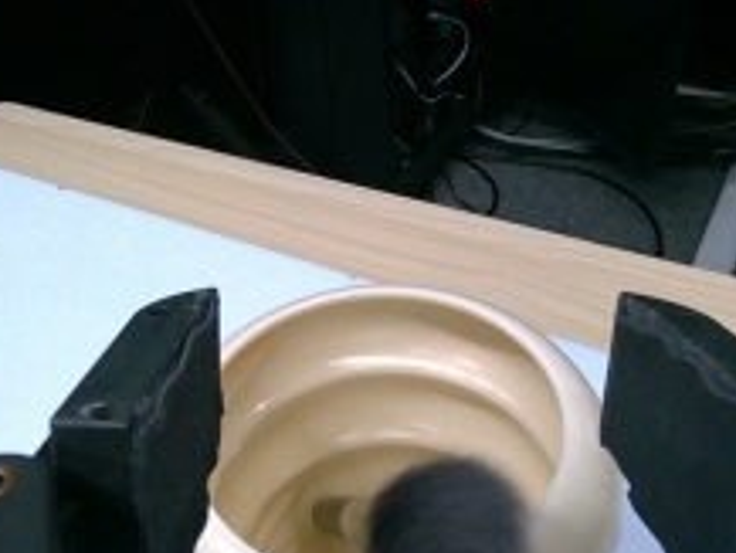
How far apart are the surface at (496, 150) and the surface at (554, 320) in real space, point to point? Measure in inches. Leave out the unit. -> 58.8
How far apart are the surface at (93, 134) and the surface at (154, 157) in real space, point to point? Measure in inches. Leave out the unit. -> 2.6
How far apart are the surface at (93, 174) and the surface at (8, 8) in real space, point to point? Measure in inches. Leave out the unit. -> 25.1
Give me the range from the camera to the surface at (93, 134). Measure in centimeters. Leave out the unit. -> 52.3
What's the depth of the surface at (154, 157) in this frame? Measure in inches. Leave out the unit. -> 19.3
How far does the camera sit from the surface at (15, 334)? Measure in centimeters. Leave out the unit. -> 33.1
